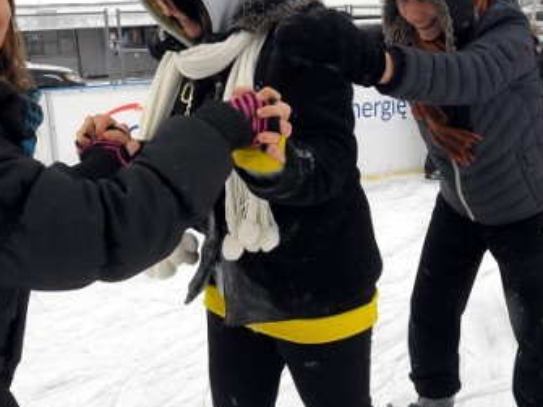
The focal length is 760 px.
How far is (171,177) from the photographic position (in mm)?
1188

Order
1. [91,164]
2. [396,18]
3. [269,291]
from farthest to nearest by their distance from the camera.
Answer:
1. [396,18]
2. [269,291]
3. [91,164]

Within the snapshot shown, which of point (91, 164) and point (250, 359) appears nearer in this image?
point (91, 164)

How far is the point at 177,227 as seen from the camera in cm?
120

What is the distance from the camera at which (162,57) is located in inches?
81.7

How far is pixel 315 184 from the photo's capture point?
1645 mm

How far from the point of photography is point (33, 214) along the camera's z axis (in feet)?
3.51

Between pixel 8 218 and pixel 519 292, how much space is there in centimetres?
181

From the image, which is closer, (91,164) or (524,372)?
(91,164)

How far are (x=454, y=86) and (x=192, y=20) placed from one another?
2.25ft

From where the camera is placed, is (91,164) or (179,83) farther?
(179,83)

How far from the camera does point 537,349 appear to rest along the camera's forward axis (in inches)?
95.6

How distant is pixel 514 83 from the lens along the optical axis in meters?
2.28

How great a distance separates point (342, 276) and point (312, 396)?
1.08ft

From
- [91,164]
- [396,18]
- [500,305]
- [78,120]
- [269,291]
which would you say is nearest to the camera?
[91,164]

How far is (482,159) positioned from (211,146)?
51.1 inches

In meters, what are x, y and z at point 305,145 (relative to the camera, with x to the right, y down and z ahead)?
(0.08, -0.13, 1.68)

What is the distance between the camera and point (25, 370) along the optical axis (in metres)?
3.86

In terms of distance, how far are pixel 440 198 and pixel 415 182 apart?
5.30 metres

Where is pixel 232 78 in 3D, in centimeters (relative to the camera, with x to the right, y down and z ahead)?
(-9, -28, 170)

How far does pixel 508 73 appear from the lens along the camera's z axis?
6.75 ft

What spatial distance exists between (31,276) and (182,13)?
3.03 ft

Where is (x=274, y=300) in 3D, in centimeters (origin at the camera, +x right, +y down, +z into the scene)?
(1, 23, 182)
